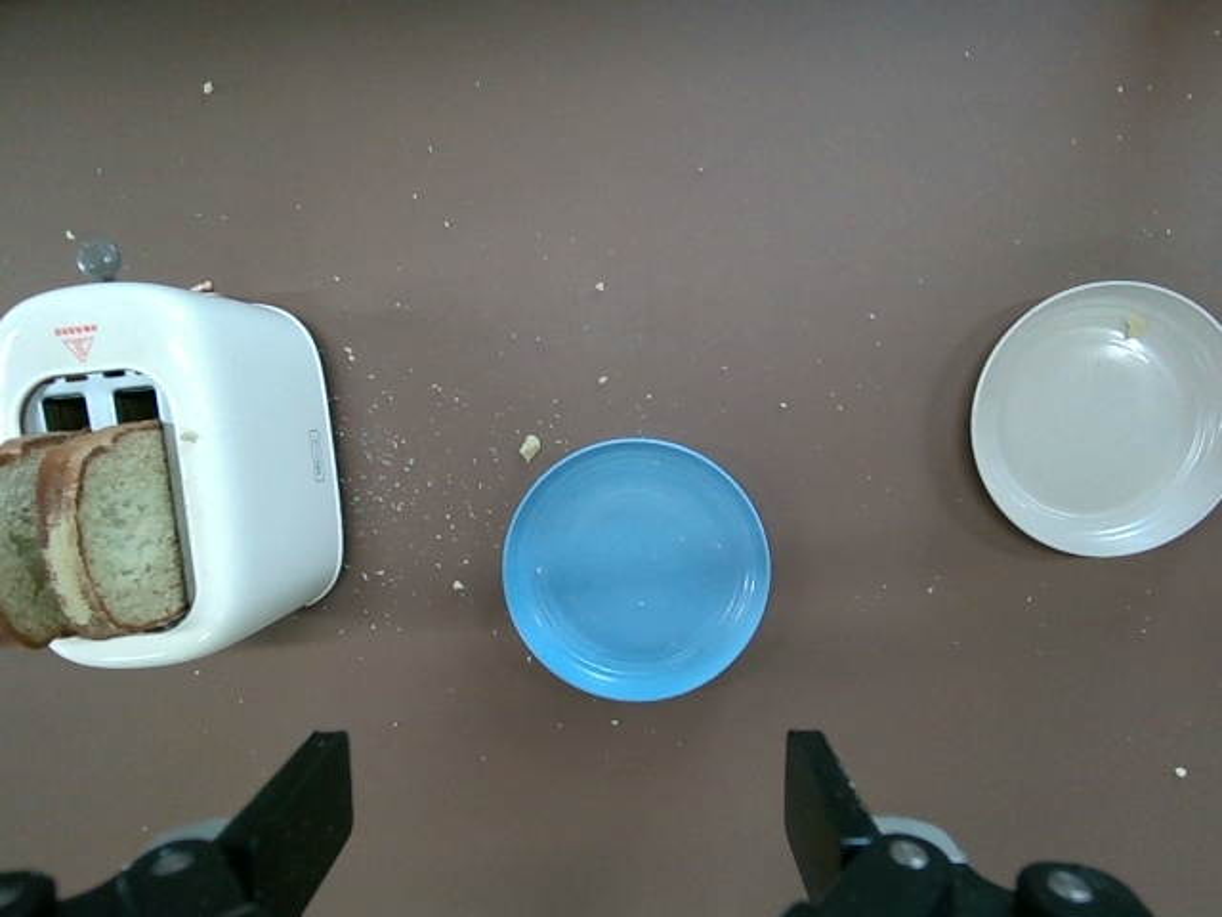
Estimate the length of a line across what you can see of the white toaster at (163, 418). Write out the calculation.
Actual span ~ 21.3 cm
Endpoints: (144, 283), (198, 656)
Span in pixels = sqrt((198 - 144)**2 + (656 - 283)**2) = 377 px
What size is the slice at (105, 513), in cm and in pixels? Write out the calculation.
Actual span ~ 10.5 cm
Endpoints: (94, 432), (123, 633)
Span in pixels = sqrt((123 - 94)**2 + (633 - 432)**2) = 203 px
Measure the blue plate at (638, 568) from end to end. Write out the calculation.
Actual span ~ 19.8 cm
Endpoints: (503, 570), (770, 570)
Span in pixels = 770 - 503 = 267 px
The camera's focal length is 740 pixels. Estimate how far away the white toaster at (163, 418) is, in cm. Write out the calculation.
Depth = focal length * actual span / span in pixels = 740 * 21.3 / 377 = 41.8 cm
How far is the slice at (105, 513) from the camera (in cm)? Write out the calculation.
Depth = focal length * actual span / span in pixels = 740 * 10.5 / 203 = 38.3 cm
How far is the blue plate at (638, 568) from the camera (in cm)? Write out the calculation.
Depth = focal length * actual span / span in pixels = 740 * 19.8 / 267 = 54.9 cm
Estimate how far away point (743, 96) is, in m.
0.539
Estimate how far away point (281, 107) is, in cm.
55.0
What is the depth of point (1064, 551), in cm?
54.0
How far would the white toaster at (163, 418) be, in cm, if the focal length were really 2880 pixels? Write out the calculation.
Depth = focal length * actual span / span in pixels = 2880 * 21.3 / 377 = 162.7 cm
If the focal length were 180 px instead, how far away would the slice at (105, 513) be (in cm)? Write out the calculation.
Depth = focal length * actual span / span in pixels = 180 * 10.5 / 203 = 9.3 cm
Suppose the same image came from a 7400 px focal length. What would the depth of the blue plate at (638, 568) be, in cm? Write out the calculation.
Depth = focal length * actual span / span in pixels = 7400 * 19.8 / 267 = 548.8 cm
